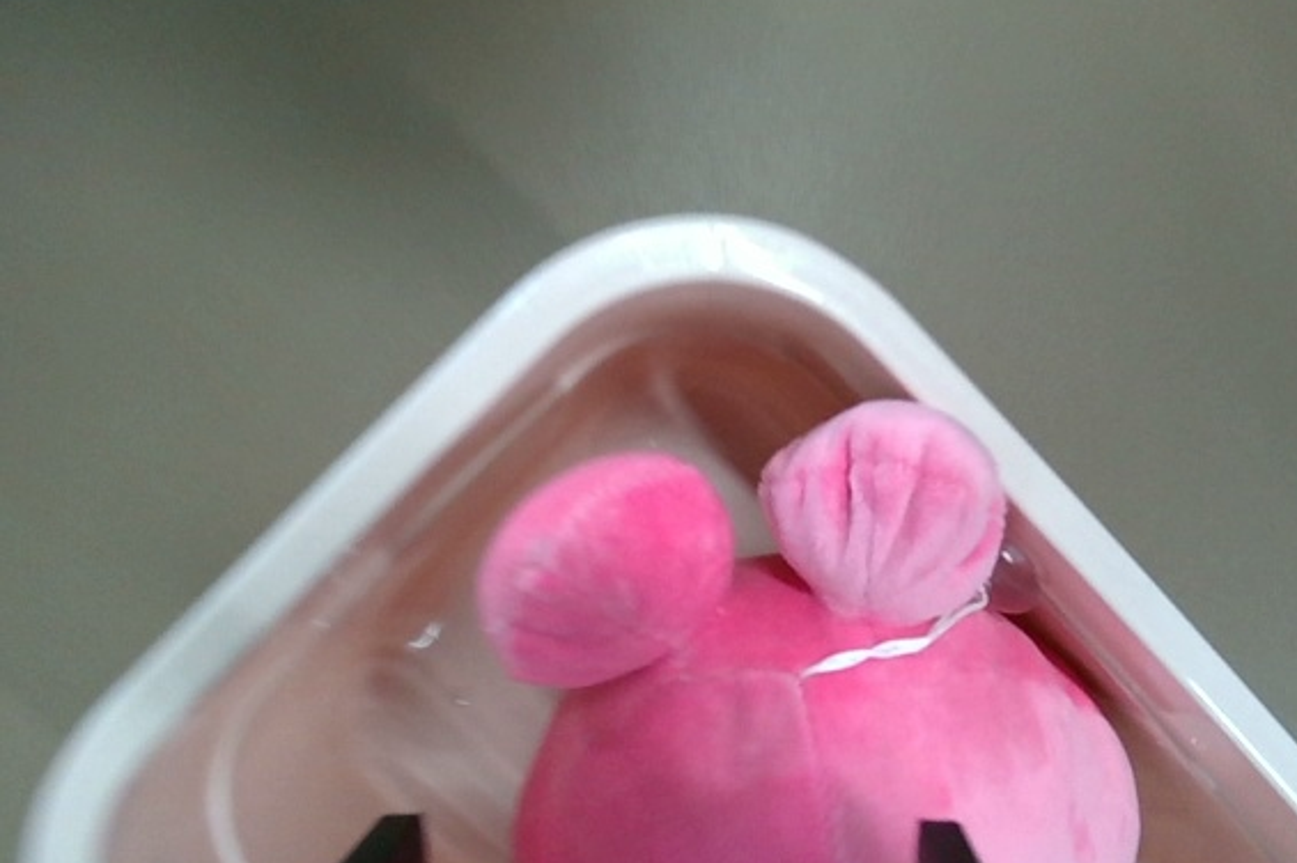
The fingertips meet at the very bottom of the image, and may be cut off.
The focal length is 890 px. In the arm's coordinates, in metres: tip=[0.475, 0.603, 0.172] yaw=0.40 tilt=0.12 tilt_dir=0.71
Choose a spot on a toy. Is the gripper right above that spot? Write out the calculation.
Toy: pixel (763, 721)
Spot straight below the gripper: (674, 791)
Offset right in the image ≈ 0.020 m
Offset up in the image ≈ 0.014 m
Image right, in the arm's axes = (cos(yaw), sin(yaw)) = (cos(0.40), sin(0.40)) = (0.921, 0.389)
Image up, in the arm's axes = (-sin(yaw), cos(yaw)) = (-0.389, 0.921)
Move = offset right × image right + offset up × image up = 0.020 × (0.921, 0.389) + 0.014 × (-0.389, 0.921) = (0.013, 0.021) m
Target = tip + move = (0.475, 0.603) + (0.013, 0.021) = (0.488, 0.624) m
Distance to move = √(0.013² + 0.021²) = 0.025 m
Lined up (within 0.02 m)? 0.025 ≥ 0.02, so no
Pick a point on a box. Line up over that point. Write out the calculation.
Box: pixel (329, 694)
Spot straight below the gripper: (674, 791)
Offset right in the image ≈ -0.113 m
Offset up in the image ≈ -0.008 m (measured parallel to the ground, though from here the point appears above the landing spot)
Image right, in the arm's axes = (cos(yaw), sin(yaw)) = (cos(0.40), sin(0.40)) = (0.921, 0.389)
Image up, in the arm's axes = (-sin(yaw), cos(yaw)) = (-0.389, 0.921)
Move = offset right × image right + offset up × image up = -0.113 × (0.921, 0.389) + (-0.008) × (-0.389, 0.921) = (-0.101, -0.051) m
Target = tip + move = (0.475, 0.603) + (-0.101, -0.051) = (0.374, 0.552) m
Distance to move = √((-0.101)² + (-0.051)²) = 0.113 m
Already lined up (within 0.02 m)? 0.113 ≥ 0.02, so no
